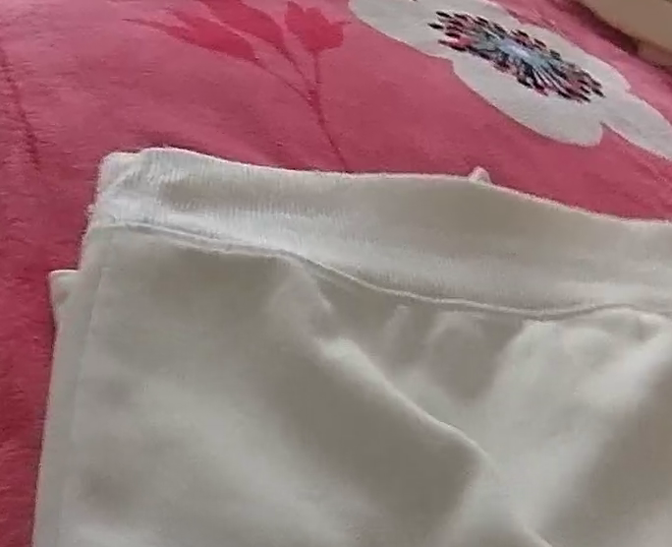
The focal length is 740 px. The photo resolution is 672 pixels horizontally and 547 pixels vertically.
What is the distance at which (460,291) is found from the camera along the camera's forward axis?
242 mm

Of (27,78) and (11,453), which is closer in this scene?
(11,453)

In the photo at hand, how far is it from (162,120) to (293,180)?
0.08 m

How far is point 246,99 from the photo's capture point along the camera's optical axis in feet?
1.09

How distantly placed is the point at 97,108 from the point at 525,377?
0.20 m

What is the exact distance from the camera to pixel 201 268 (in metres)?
0.20

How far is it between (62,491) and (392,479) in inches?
2.97

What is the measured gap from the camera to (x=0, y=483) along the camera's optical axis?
156 mm

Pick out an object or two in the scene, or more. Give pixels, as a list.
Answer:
- white garment (410,371)

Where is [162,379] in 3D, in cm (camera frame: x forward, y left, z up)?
(17.0, 4.1, -2.5)

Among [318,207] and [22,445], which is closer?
[22,445]

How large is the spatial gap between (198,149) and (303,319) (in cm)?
12.2

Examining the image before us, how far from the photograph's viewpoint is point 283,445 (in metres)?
0.17

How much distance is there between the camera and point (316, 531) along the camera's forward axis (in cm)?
15.3

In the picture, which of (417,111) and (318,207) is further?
(417,111)

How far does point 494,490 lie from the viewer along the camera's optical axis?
169mm

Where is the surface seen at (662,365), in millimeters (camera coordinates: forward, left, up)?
(230, -112, -27)

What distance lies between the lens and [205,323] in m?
0.19
